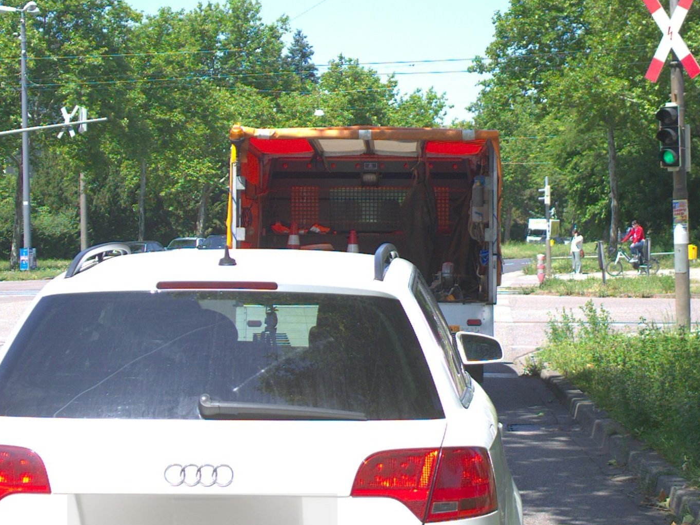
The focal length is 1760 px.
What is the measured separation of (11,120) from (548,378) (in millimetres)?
59942

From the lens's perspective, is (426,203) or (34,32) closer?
(426,203)

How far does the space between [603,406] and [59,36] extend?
63.4 meters

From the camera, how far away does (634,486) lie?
10.5m

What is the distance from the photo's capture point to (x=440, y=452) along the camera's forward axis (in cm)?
450

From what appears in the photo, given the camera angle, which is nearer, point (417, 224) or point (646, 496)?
point (646, 496)

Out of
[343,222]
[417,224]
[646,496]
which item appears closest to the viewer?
[646,496]

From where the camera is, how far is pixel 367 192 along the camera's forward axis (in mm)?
17294

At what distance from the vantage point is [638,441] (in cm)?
1124

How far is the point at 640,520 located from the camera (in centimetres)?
935

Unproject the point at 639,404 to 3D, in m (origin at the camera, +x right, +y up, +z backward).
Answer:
(1.93, -0.94, -11.77)

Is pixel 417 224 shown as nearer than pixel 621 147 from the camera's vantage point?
Yes

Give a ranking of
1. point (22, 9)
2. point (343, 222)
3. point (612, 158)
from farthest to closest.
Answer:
point (612, 158)
point (22, 9)
point (343, 222)

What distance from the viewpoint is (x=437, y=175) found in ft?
51.6

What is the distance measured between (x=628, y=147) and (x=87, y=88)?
2298cm

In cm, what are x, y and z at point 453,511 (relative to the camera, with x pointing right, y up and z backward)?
(26, -62, -444)

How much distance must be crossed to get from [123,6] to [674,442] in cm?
6911

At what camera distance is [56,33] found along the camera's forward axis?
245 feet

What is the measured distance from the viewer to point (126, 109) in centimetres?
7697

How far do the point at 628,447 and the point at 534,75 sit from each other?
2279 inches

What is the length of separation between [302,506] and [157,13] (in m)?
76.3

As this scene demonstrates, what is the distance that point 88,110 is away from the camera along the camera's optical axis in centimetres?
7683

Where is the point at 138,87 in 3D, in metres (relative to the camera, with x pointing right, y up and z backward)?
(-9.46, 7.74, -78.24)
